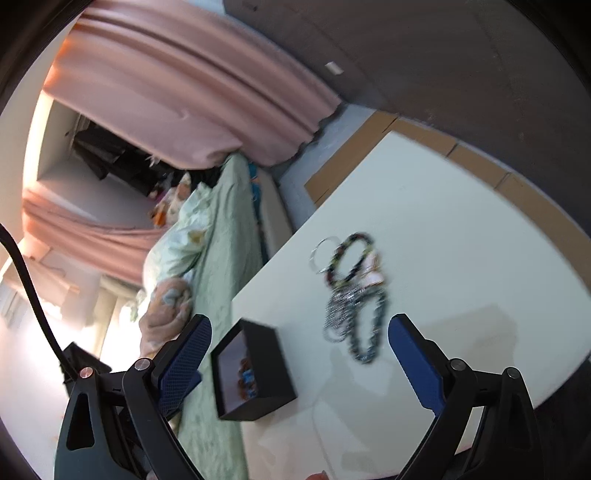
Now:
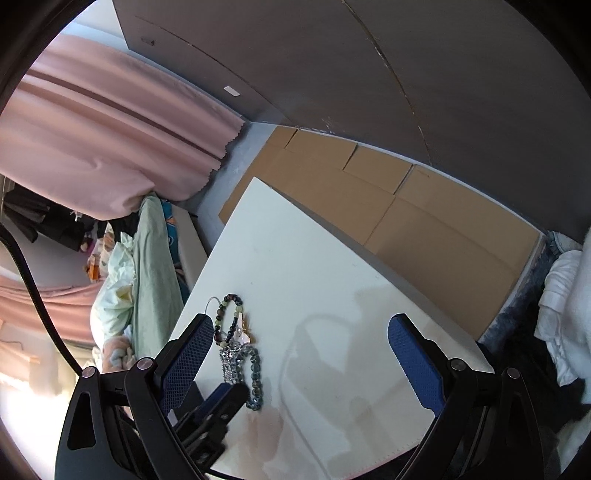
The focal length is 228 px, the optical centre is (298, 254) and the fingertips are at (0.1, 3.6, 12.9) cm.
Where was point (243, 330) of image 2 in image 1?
[372, 270]
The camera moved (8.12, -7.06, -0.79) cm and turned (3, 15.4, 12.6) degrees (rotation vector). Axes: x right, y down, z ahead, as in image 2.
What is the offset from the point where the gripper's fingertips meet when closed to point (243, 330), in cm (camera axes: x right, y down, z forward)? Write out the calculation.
In image 1: (372, 270)
Lens distortion: too large to triangulate
Estimated depth ≈ 25.1 cm
Right of the camera ≈ -6.5 cm
Down from the camera ≈ 8.9 cm
From the fingertips = (right, down, depth) - fingertips = (-6.5, 8.9, 25.1) - (0.1, 3.6, 12.9) = (-6.6, 5.3, 12.2) cm
Between the fingers? no
